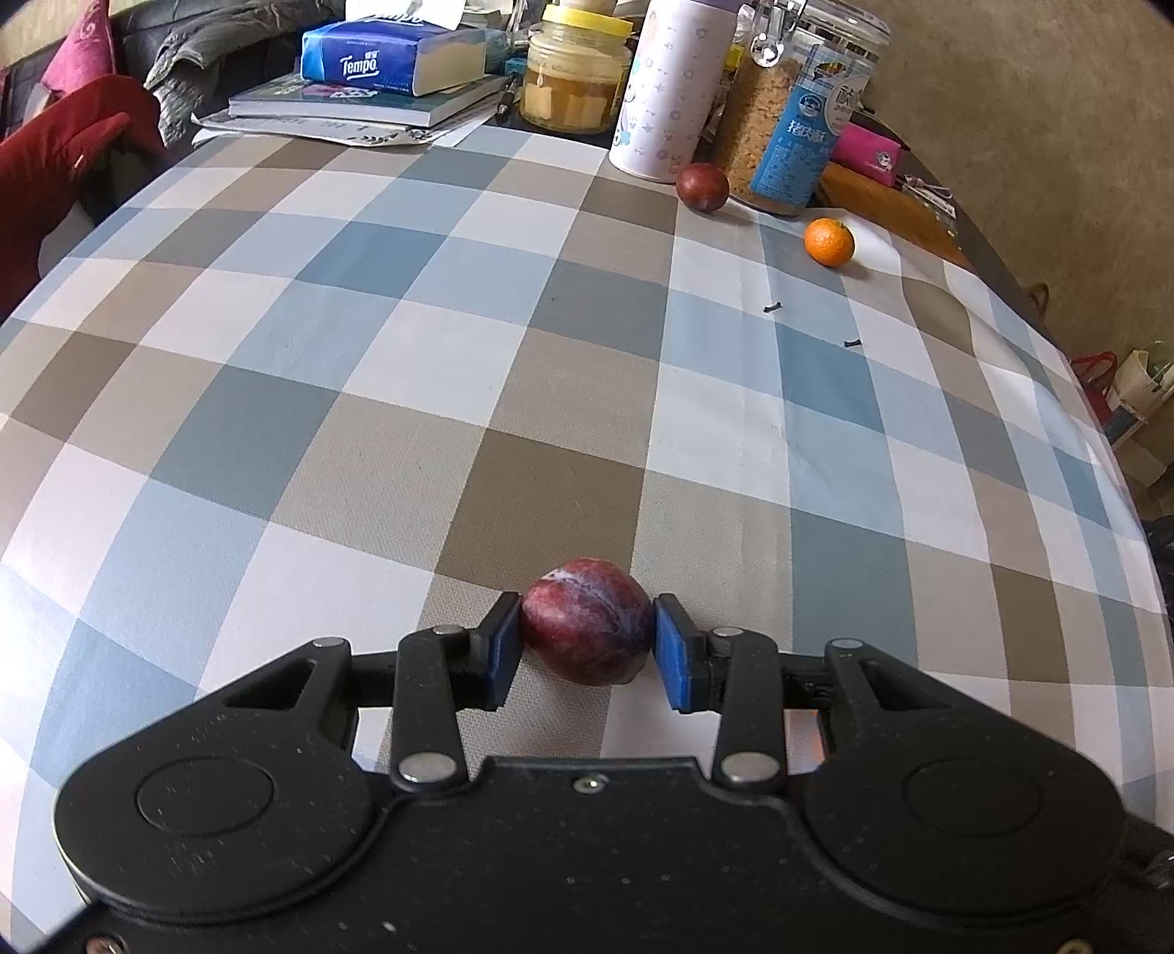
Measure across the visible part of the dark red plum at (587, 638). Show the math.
Physical size ≈ 3.4 cm
Edge pixels: (587, 557), (587, 685)
Apparent size = 685 - 557 = 128 px
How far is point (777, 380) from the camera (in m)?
0.26
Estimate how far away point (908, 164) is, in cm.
69.0
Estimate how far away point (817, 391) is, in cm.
26.4
